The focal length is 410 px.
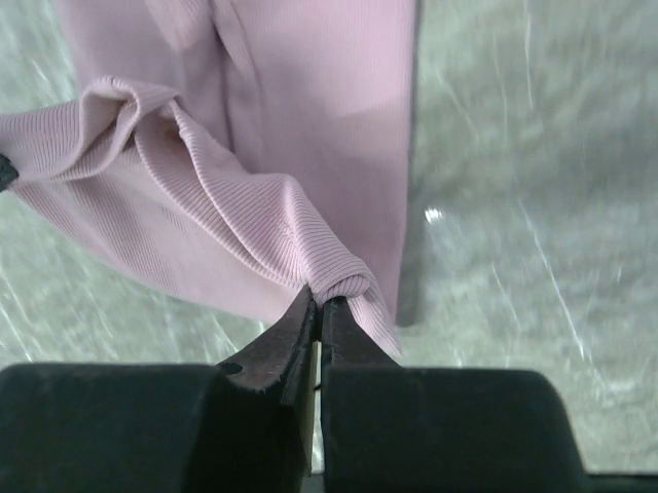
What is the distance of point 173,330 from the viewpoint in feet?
0.985

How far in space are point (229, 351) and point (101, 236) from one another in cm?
13.2

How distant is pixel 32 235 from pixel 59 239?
30 millimetres

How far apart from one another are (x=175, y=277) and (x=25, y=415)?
0.188 m

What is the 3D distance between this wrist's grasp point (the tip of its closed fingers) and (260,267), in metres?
0.026

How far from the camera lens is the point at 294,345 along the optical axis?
0.089m

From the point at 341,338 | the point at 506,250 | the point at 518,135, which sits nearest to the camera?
the point at 341,338

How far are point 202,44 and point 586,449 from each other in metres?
0.290

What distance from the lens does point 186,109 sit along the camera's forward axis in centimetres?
16.1

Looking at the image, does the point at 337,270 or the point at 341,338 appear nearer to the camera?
the point at 341,338

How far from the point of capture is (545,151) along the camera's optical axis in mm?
167

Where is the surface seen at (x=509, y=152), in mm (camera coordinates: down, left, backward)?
(-39, -73, -172)

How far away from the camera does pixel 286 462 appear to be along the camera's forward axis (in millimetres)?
66

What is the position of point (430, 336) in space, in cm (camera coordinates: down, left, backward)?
(5.1, -5.1, -22.4)

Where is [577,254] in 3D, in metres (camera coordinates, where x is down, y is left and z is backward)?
(0.004, -0.107, -0.179)

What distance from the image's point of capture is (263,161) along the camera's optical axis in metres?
0.205

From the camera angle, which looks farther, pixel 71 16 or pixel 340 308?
pixel 71 16

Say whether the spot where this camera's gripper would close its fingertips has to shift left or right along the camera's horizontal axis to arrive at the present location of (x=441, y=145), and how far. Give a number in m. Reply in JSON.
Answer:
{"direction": "right", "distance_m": 0.052}

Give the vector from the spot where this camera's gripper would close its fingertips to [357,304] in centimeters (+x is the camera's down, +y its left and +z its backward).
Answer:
(0.4, -1.3, -0.1)

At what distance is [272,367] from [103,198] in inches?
5.78

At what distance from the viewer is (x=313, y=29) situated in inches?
6.93

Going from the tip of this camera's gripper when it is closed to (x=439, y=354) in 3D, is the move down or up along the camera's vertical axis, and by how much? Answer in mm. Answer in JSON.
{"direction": "down", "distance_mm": 44}

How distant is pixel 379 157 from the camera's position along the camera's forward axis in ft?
0.620

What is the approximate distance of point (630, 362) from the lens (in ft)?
0.625

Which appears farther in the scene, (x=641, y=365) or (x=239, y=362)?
(x=641, y=365)

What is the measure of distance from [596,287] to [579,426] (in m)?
0.085

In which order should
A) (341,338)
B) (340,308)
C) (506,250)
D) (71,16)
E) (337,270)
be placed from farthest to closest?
1. (71,16)
2. (506,250)
3. (337,270)
4. (340,308)
5. (341,338)
